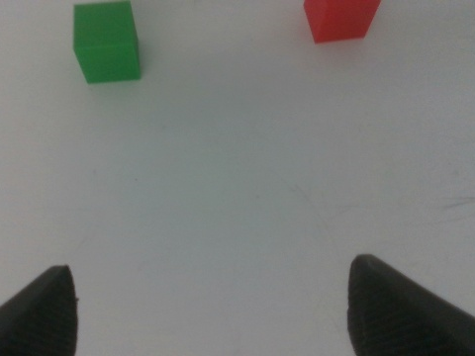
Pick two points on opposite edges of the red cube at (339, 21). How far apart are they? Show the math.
Actual size ≈ 5.9 cm
Opposite edges: (308, 21), (371, 21)
Size in the image = 371 − 308 = 63 px
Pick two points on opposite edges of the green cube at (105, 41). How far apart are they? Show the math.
Actual size ≈ 5.4 cm
Opposite edges: (73, 44), (136, 39)
Size in the image = √((136 − 73)² + (44 − 39)²) = 63 px
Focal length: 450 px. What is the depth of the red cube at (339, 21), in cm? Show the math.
Depth = focal length × actual size / size in the image = 450 × 5.9 / 63 = 42.1 cm
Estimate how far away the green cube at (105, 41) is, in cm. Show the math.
Depth = focal length × actual size / size in the image = 450 × 5.4 / 63 = 38.6 cm
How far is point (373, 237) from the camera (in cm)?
35.7
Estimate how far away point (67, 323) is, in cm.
11.0
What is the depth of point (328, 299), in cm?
34.1
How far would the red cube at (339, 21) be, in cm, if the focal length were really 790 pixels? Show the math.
Depth = focal length × actual size / size in the image = 790 × 5.9 / 63 = 74.0 cm
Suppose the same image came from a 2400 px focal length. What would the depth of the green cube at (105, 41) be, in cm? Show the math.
Depth = focal length × actual size / size in the image = 2400 × 5.4 / 63 = 205.7 cm
